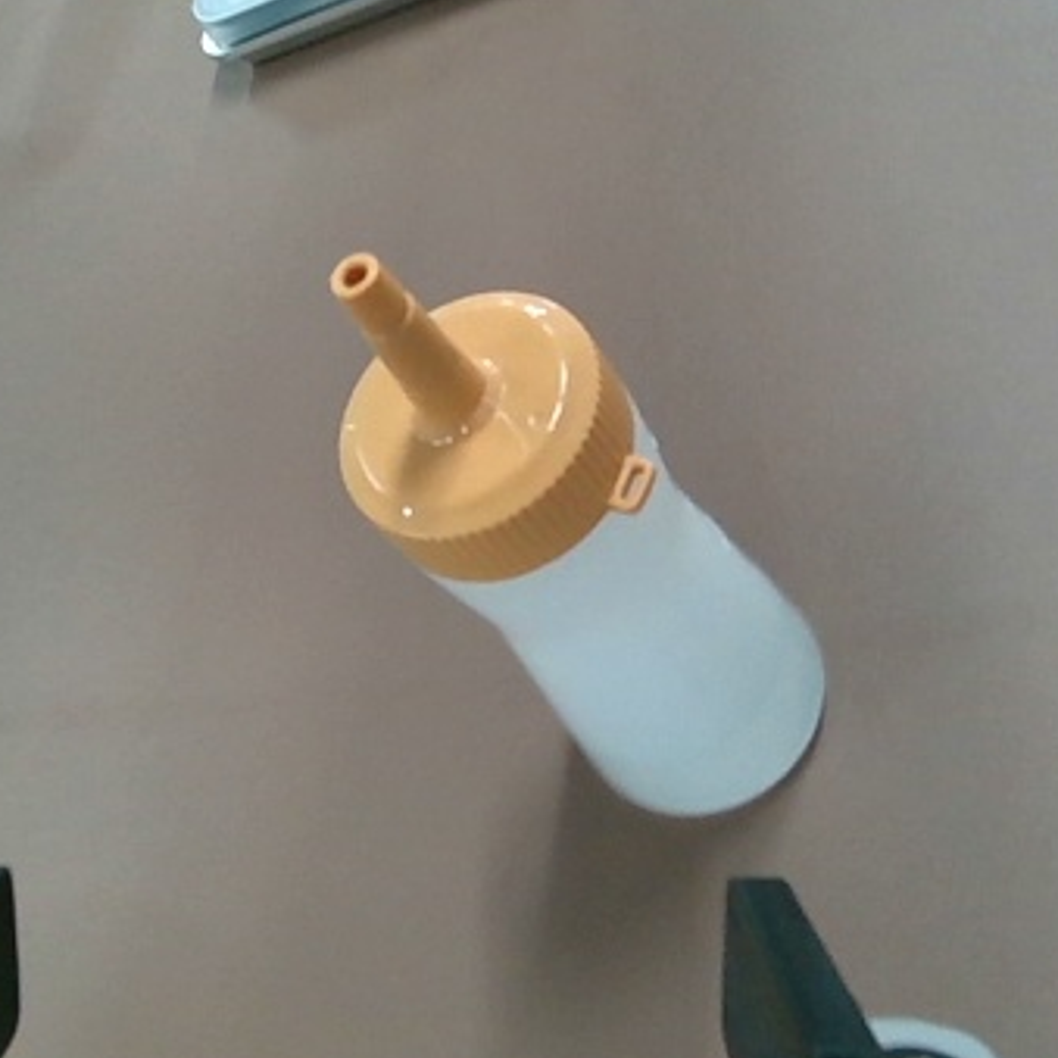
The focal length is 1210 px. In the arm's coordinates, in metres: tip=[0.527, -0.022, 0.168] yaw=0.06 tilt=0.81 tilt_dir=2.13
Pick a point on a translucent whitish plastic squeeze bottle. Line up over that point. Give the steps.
Translucent whitish plastic squeeze bottle: pixel (497, 447)
Where the gripper would land: (733, 1039)
Error right in the image ~ 0.014 m (measured in the arm's xy plane; from this camera angle, the point appears left of the landing spot)
Error up in the image ~ 0.076 m
Image right, in the arm's axes = (cos(yaw), sin(yaw)) = (cos(0.06), sin(0.06)) = (0.998, 0.060)
Image up, in the arm's axes = (-sin(yaw), cos(yaw)) = (-0.060, 0.998)
Move = error right * image right + error up * image up = 0.014 * (0.998, 0.060) + 0.076 * (-0.060, 0.998) = (0.009, 0.077) m
New position = tip + move = (0.527, -0.022) + (0.009, 0.077) = (0.536, 0.055) m
Distance to move = sqrt(0.009**2 + 0.077**2) = 0.078 m
Lined up to begin with (within 0.02 m)? 0.078 >= 0.02, so no
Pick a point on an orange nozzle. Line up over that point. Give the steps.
Orange nozzle: pixel (441, 379)
Where the gripper would land: (733, 1039)
Error right in the image ~ 0.009 m (measured in the arm's xy plane; from this camera angle, the point appears left of the landing spot)
Error up in the image ~ 0.086 m
Image right, in the arm's axes = (cos(yaw), sin(yaw)) = (cos(0.06), sin(0.06)) = (0.998, 0.060)
Image up, in the arm's axes = (-sin(yaw), cos(yaw)) = (-0.060, 0.998)
Move = error right * image right + error up * image up = 0.009 * (0.998, 0.060) + 0.086 * (-0.060, 0.998) = (0.004, 0.086) m
New position = tip + move = (0.527, -0.022) + (0.004, 0.086) = (0.531, 0.064) m
Distance to move = sqrt(0.004**2 + 0.086**2) = 0.086 m
Lined up to begin with (within 0.02 m)? 0.086 >= 0.02, so no
